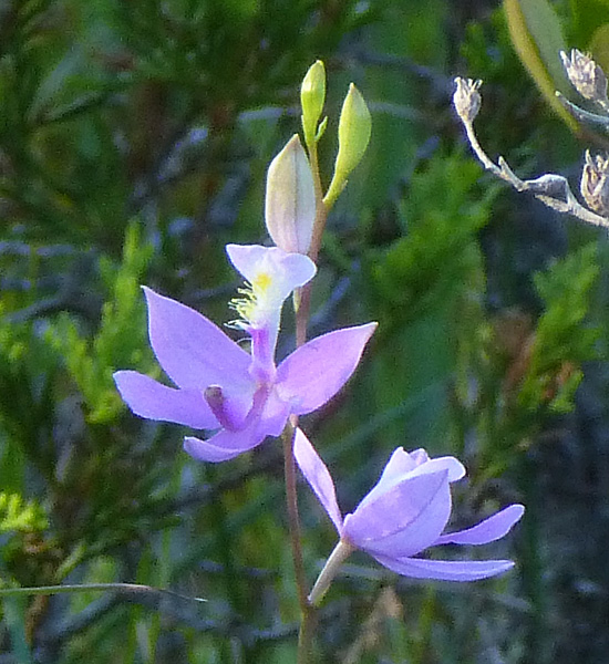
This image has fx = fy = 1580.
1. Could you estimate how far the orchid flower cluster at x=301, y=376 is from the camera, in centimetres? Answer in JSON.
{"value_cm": 19.9}
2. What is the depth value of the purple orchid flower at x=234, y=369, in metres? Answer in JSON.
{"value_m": 0.208}
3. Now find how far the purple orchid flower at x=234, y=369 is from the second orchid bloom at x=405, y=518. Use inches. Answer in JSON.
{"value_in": 1.2}
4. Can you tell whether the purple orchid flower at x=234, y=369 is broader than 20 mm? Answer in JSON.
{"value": true}
